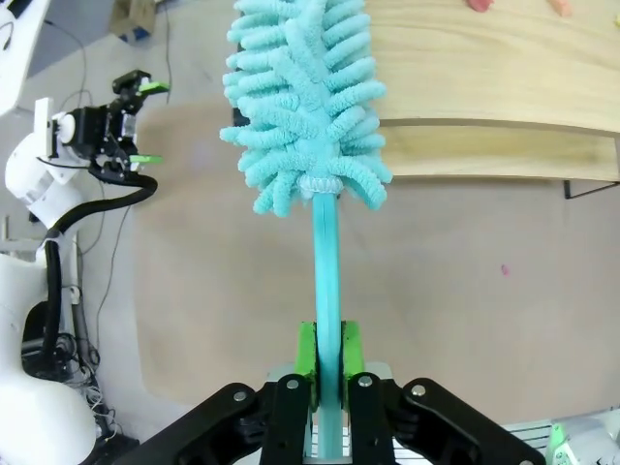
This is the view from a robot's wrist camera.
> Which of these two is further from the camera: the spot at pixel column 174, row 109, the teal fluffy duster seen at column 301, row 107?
spot at pixel column 174, row 109
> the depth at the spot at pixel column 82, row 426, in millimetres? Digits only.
288
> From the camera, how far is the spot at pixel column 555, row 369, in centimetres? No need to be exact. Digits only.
47
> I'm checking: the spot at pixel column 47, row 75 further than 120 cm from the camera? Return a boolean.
True
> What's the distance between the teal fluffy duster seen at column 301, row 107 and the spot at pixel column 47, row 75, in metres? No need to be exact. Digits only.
2.90
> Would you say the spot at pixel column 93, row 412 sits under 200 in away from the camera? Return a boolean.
True
